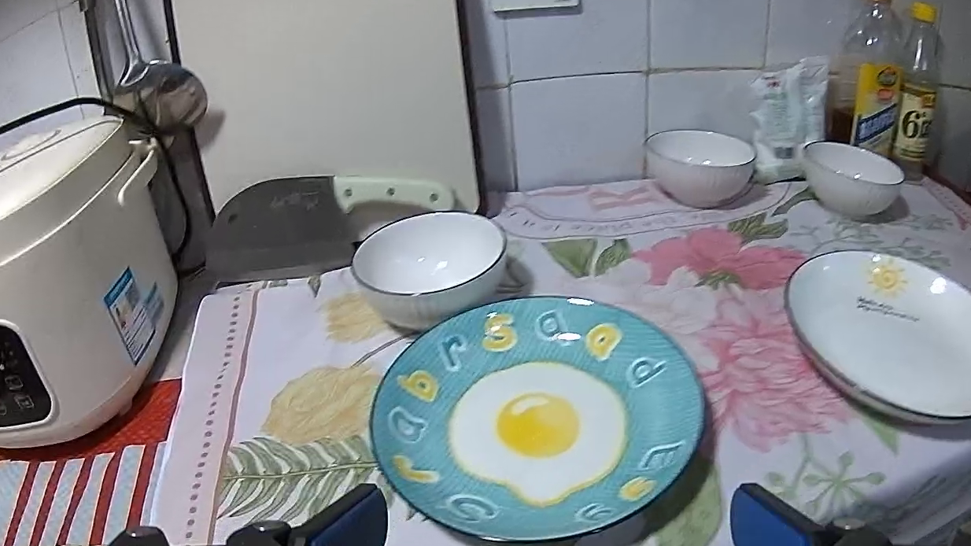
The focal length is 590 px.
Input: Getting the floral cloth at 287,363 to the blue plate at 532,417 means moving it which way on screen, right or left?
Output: right
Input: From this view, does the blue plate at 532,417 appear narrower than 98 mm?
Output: no
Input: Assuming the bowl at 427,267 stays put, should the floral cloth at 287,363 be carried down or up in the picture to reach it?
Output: up
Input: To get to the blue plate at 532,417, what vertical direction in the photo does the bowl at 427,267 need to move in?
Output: down
